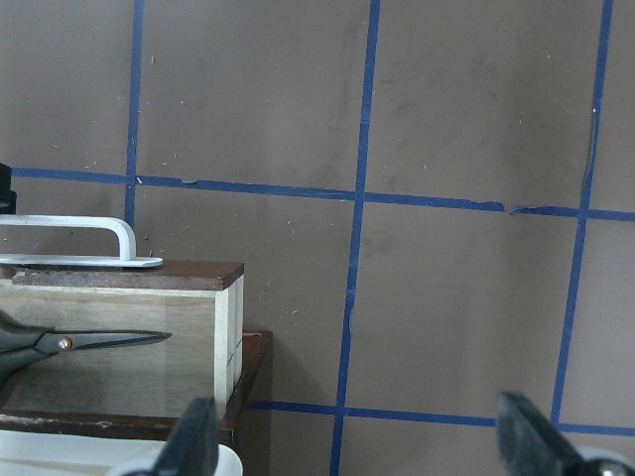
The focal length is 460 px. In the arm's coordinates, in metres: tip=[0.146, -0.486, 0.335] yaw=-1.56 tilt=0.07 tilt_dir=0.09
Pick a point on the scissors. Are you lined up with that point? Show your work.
Scissors: pixel (25, 344)
Going straight down, the gripper lands at: (335, 282)
Gap right in the image ≈ -0.249 m
Gap up in the image ≈ -0.025 m
Image right, in the arm's axes = (cos(yaw), sin(yaw)) = (cos(-1.56), sin(-1.56)) = (0.011, -1.000)
Image up, in the arm's axes = (-sin(yaw), cos(yaw)) = (1.000, 0.011)
Move = gap right × image right + gap up × image up = -0.249 × (0.011, -1.000) + (-0.025) × (1.000, 0.011) = (-0.028, 0.249) m
Target = tip + move = (0.146, -0.486) + (-0.028, 0.249) = (0.118, -0.237) m
Distance to move = √((-0.028)² + 0.249²) = 0.251 m
Lined up (within 0.02 m)? 0.251 ≥ 0.02, so no
